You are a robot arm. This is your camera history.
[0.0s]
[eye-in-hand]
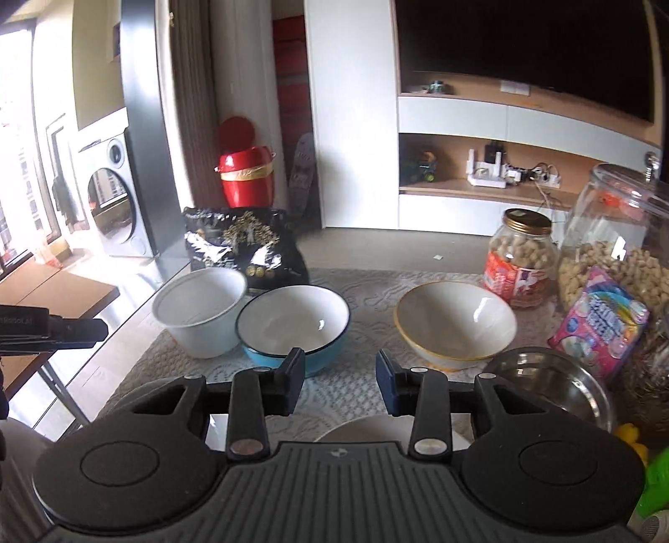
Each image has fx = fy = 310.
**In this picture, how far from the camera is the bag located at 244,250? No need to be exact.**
approx. 0.5 meters

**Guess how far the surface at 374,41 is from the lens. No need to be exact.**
approx. 1.2 meters

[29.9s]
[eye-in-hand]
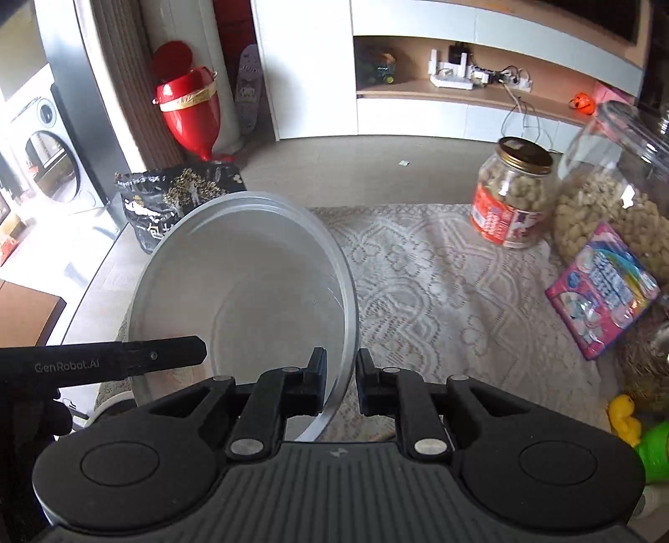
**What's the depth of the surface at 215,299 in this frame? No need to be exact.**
approx. 0.2 meters

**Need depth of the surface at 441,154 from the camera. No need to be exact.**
approx. 1.4 meters

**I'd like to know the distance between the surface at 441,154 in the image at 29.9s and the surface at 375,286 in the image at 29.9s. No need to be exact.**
approx. 1.3 meters

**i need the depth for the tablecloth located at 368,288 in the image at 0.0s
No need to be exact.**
approx. 0.5 meters

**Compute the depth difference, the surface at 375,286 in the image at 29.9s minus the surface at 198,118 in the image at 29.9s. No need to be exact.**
approx. -0.7 meters

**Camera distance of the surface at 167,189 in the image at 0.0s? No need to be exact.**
approx. 1.4 meters

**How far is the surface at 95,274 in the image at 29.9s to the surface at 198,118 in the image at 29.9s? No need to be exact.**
approx. 0.8 meters

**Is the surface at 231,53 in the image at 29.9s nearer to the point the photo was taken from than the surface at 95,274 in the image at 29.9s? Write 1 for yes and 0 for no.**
0

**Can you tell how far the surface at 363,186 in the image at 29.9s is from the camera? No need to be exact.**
approx. 1.3 meters

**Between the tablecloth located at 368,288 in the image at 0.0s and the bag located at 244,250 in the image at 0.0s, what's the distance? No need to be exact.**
approx. 0.2 meters

